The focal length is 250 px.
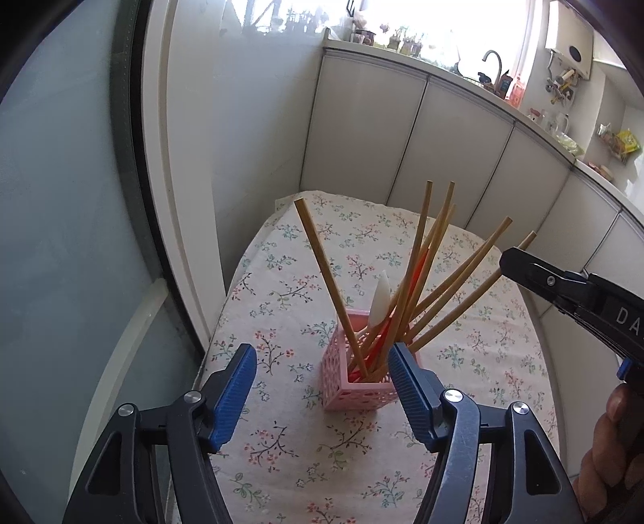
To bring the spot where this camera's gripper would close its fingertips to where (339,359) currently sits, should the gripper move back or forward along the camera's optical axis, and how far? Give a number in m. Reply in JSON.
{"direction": "forward", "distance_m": 0.068}

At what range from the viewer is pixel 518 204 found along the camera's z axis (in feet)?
2.793

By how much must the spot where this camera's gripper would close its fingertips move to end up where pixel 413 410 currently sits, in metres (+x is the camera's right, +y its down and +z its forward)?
(0.033, 0.011, -0.053)

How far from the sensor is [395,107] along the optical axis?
739 mm

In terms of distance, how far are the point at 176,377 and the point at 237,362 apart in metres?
0.179

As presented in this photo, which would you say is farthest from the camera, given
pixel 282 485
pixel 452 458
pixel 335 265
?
pixel 335 265

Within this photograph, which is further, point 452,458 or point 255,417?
point 255,417

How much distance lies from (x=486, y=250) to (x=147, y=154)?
241 millimetres

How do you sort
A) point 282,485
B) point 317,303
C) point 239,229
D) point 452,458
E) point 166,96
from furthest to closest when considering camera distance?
point 239,229
point 317,303
point 282,485
point 166,96
point 452,458

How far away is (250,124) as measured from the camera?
43.9 centimetres

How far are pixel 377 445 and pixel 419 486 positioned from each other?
0.262ft

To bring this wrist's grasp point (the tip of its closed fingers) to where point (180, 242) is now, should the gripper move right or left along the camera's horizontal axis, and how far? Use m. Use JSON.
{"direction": "left", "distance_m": 0.113}

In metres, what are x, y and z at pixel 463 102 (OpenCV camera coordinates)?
(0.533, -0.686, 0.644)

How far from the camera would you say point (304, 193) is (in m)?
0.578

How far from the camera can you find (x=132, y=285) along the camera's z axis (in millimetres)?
146

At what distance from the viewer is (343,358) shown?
0.643ft

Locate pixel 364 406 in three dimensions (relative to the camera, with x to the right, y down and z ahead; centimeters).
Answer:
(4.5, 13.5, 24.8)

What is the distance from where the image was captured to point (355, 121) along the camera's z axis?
0.820m

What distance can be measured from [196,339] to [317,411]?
156 mm

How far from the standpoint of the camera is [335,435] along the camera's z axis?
0.238m

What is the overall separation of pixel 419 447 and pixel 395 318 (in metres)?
0.176

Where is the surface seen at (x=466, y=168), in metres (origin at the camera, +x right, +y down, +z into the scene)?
(0.595, -0.477, 0.830)

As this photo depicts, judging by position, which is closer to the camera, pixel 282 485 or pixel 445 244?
pixel 282 485

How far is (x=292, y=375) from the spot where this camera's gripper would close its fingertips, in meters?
0.167

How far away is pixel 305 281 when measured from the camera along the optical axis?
0.382m

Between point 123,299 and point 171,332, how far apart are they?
6.7cm

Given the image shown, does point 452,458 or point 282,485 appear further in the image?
point 282,485
